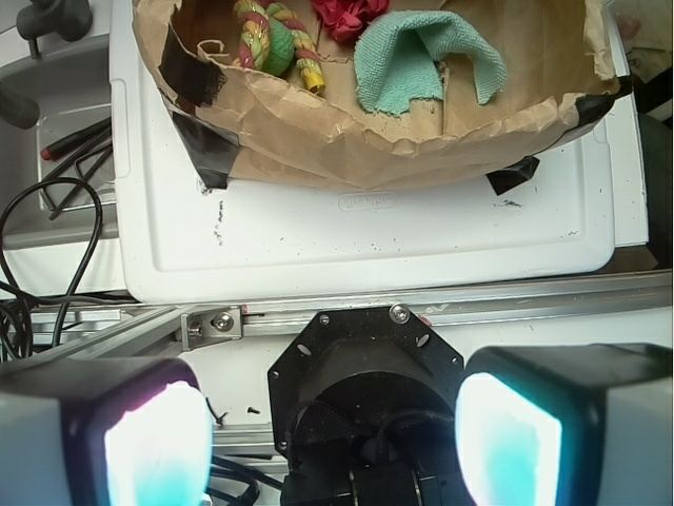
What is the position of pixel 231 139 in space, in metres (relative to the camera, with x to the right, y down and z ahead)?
(-0.052, -0.069, 0.200)

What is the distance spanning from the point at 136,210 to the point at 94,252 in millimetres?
84

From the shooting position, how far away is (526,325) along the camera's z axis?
0.954ft

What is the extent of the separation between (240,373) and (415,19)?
1.042 feet

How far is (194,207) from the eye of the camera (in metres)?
0.302

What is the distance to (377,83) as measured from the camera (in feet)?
0.892

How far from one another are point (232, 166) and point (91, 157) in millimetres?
282

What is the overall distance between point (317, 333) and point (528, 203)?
0.203 m

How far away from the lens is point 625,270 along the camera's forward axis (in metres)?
0.280

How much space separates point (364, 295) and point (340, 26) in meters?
0.214

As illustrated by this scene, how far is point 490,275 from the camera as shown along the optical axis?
0.283 metres

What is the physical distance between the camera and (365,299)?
29.2cm

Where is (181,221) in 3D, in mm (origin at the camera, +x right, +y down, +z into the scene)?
(-122, -32, 303)

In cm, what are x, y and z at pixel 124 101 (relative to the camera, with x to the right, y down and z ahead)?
(-17.9, -14.3, 30.6)

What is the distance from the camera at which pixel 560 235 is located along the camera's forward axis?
11.01 inches

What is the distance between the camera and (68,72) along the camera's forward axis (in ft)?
1.187

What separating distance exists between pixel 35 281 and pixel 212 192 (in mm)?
229

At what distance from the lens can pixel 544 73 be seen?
0.250 meters
